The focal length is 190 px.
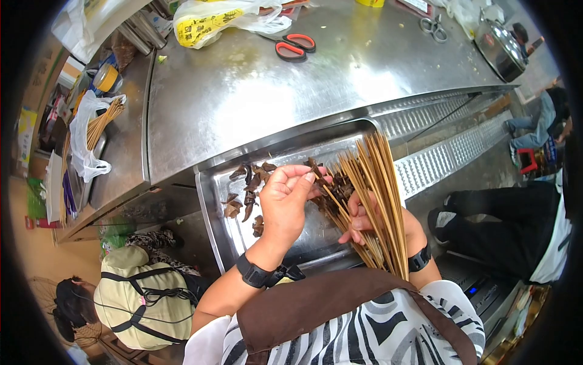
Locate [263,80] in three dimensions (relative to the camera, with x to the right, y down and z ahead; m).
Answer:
(-0.053, -0.174, 0.303)

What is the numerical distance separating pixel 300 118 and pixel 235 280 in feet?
0.890

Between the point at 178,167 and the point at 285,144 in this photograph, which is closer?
the point at 178,167

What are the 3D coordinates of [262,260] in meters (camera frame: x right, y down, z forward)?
(-0.043, 0.116, 0.240)

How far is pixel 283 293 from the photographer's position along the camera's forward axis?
0.715 ft

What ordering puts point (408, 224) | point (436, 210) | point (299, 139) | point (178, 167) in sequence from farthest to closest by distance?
1. point (436, 210)
2. point (299, 139)
3. point (178, 167)
4. point (408, 224)

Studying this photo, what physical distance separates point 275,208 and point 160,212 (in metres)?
1.091

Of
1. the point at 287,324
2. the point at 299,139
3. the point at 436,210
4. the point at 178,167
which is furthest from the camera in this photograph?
the point at 436,210

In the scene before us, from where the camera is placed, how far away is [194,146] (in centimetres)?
30.1

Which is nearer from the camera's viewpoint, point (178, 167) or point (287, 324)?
point (287, 324)

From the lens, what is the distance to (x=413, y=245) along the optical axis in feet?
0.828

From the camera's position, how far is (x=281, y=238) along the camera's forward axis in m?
0.237

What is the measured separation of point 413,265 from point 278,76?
0.418 metres

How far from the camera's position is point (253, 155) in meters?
0.399

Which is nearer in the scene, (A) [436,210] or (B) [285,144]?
(B) [285,144]

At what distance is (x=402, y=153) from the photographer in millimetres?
1062

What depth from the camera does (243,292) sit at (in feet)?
0.771

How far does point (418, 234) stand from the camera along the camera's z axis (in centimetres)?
25.2

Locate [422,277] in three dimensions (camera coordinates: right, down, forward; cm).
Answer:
(24.1, 18.8, 24.8)

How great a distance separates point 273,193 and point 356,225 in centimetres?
12.9

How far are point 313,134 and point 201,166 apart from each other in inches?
9.55

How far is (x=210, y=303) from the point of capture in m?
0.232

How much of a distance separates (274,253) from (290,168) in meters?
0.120
